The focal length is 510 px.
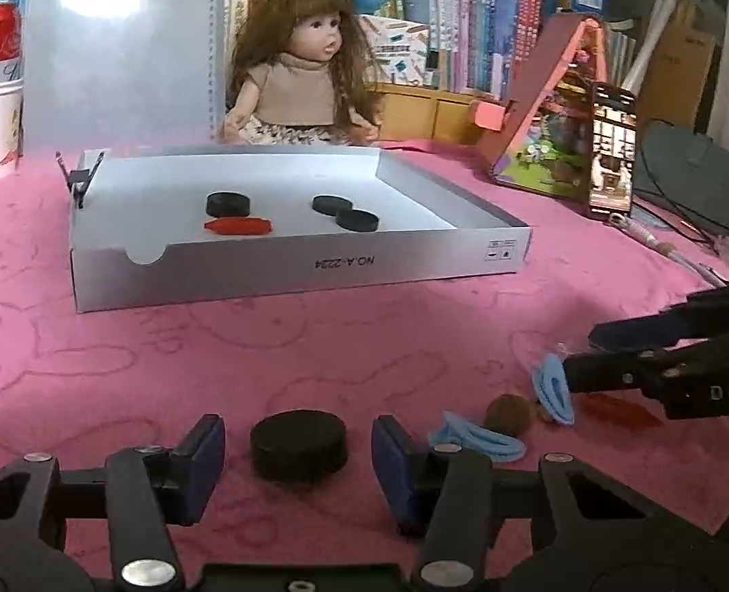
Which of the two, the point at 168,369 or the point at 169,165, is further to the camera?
the point at 169,165

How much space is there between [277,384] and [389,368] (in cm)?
5.5

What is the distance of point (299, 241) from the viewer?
0.266m

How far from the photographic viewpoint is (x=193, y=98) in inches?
19.47

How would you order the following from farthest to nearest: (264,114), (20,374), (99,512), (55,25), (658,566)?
1. (264,114)
2. (55,25)
3. (20,374)
4. (99,512)
5. (658,566)

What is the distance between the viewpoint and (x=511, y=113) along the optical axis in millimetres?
607

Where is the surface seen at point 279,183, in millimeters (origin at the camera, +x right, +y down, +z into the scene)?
(-75, -102, 450)

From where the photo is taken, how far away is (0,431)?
150 millimetres

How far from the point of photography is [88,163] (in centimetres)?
37.8

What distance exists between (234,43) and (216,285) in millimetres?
393

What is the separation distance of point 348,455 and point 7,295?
20.2cm

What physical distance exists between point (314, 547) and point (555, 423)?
129mm

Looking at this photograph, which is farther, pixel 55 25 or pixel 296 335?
pixel 55 25

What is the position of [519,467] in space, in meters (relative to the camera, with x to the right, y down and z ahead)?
(0.064, 0.068, 0.191)

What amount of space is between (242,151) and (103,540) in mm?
388

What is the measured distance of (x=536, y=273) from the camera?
0.377m

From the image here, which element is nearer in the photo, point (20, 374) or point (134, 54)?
point (20, 374)

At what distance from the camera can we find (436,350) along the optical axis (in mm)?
257

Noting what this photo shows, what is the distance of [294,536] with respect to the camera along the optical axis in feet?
0.482

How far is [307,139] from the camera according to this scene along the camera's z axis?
0.574m

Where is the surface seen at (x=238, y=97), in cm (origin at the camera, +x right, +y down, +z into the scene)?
(-13.8, -22.5, 53.2)

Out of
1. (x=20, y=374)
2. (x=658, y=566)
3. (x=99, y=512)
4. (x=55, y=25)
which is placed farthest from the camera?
(x=55, y=25)

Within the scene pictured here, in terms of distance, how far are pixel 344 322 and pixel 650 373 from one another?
6.01 inches
